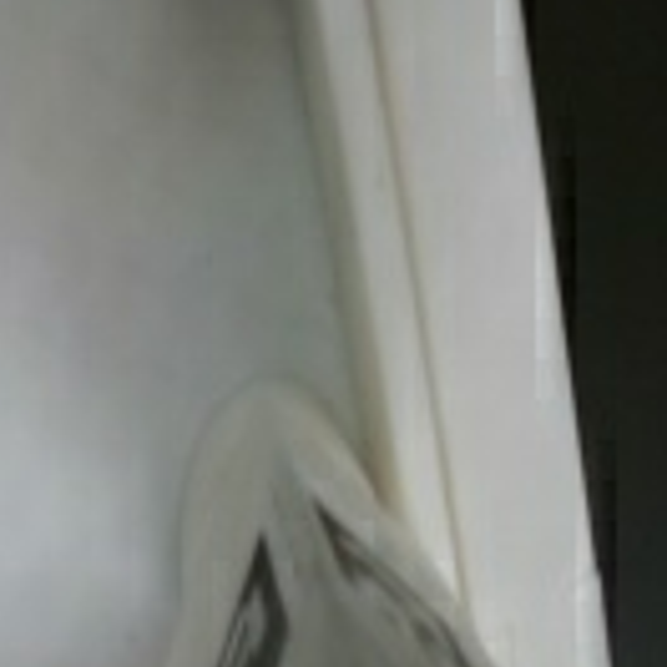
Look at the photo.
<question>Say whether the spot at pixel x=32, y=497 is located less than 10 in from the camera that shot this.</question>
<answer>yes</answer>
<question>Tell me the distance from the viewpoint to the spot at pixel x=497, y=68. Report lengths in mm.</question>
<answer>About 116 mm from the camera.</answer>
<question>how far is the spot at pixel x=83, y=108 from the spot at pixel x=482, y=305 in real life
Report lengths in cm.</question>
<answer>Approximately 6.6 cm.</answer>
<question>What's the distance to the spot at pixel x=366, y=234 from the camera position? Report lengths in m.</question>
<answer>0.115 m or so.</answer>
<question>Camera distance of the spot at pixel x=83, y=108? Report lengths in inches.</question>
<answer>Close to 5.1 in.</answer>
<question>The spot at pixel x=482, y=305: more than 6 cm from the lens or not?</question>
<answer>yes</answer>
